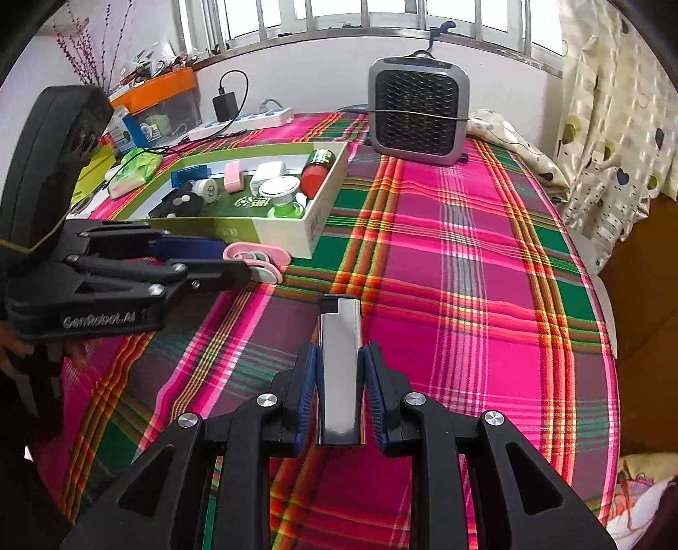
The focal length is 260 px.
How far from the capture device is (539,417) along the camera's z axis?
0.313ft

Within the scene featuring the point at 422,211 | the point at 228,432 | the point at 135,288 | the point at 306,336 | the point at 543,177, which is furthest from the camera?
the point at 543,177

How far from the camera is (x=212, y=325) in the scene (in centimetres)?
15.4

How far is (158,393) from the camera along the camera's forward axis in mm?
120

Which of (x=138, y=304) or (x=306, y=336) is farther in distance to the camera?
(x=306, y=336)

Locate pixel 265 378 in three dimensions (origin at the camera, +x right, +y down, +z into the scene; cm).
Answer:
(-3.9, 5.6, 12.9)

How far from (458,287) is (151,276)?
17.5cm

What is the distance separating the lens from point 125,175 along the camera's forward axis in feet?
1.045

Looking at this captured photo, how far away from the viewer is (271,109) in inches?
18.98

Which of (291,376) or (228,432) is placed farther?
(291,376)

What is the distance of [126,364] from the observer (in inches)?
5.23

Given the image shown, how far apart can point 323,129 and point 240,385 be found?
42.2 centimetres

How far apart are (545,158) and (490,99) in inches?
9.73

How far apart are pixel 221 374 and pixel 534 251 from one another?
250mm

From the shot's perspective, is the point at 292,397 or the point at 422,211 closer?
the point at 292,397

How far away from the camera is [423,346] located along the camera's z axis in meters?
0.135

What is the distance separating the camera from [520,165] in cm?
30.7

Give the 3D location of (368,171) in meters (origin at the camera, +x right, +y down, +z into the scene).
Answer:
(0.033, -0.115, 0.274)

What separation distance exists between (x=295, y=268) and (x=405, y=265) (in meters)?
0.076

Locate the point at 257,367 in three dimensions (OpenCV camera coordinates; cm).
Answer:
(-4.5, 5.1, 13.4)

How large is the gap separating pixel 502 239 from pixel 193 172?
348mm

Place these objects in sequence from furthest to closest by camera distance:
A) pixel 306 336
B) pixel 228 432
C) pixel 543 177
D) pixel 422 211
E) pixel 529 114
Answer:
1. pixel 529 114
2. pixel 543 177
3. pixel 422 211
4. pixel 306 336
5. pixel 228 432

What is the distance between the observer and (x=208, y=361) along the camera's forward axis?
0.448 ft
